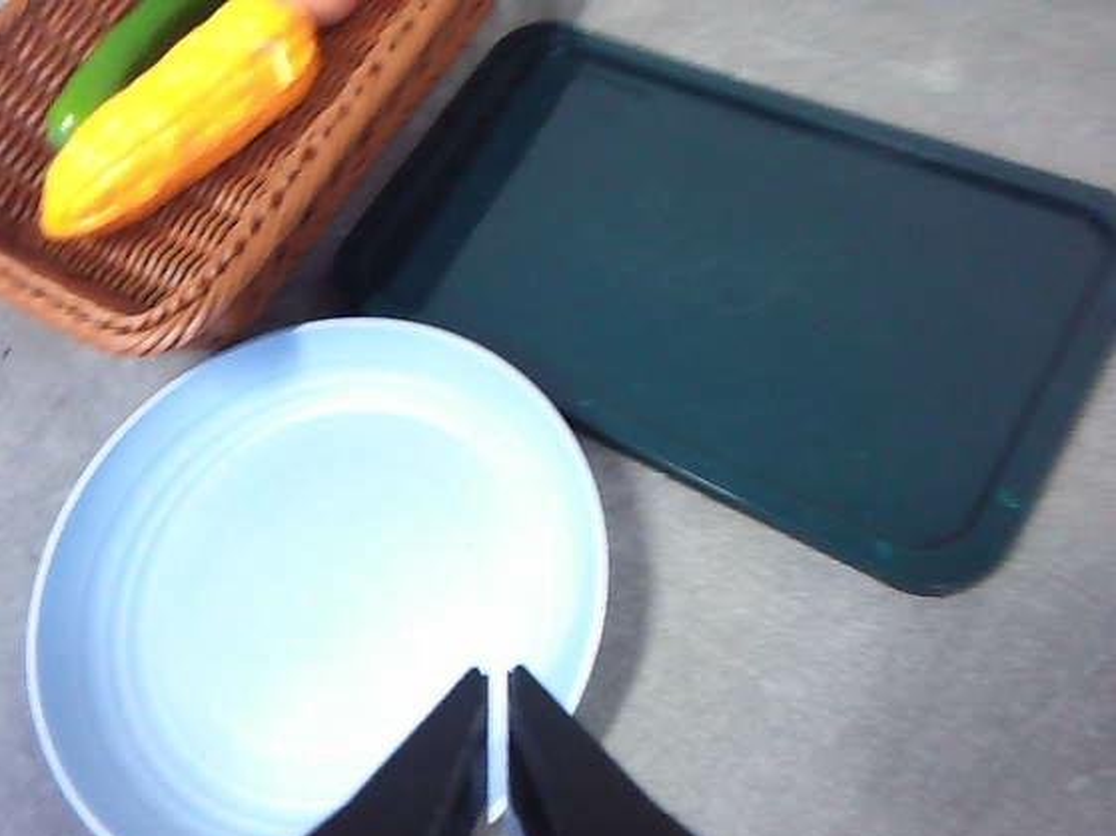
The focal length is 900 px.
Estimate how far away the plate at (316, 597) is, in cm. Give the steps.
True size: about 19.4 cm
Edge pixels: (26, 681), (601, 513)
Size in pixels = sqrt((601 - 26)^2 + (681 - 513)^2) = 599 px
Distance from the camera = focal length * true size / size in pixels = 900 * 19.4 / 599 = 29.1 cm
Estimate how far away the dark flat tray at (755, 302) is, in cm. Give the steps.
True size: about 27.2 cm
Edge pixels: (437, 119), (1074, 424)
Size in pixels = sqrt((1074 - 437)^2 + (424 - 119)^2) = 706 px
Distance from the camera = focal length * true size / size in pixels = 900 * 27.2 / 706 = 34.7 cm
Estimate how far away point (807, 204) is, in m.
0.341
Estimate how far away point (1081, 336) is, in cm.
29.6
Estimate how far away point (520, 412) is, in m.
0.310
